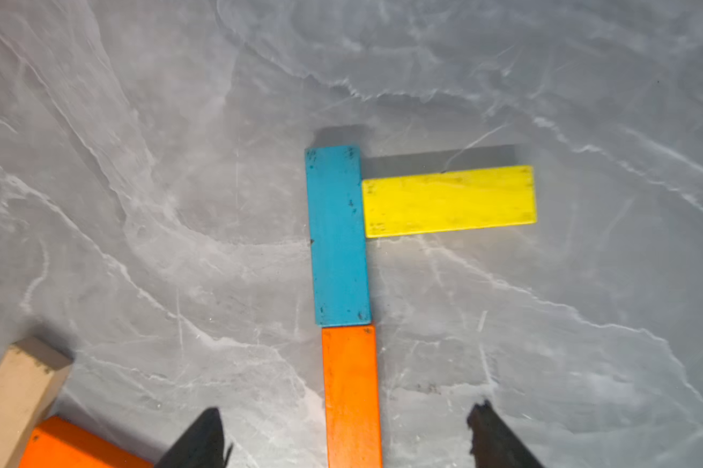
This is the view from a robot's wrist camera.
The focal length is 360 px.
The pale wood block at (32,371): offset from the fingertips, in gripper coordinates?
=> Left by 176 mm / down by 70 mm / forward by 80 mm.
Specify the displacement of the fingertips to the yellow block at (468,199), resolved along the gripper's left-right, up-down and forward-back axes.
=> Right by 62 mm / up by 13 mm / forward by 115 mm.
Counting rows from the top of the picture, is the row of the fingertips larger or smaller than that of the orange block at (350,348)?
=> Larger.
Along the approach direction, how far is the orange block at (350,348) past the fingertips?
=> Roughly 82 mm.
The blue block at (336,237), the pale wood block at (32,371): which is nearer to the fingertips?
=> The blue block.
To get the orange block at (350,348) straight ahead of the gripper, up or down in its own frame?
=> Down.
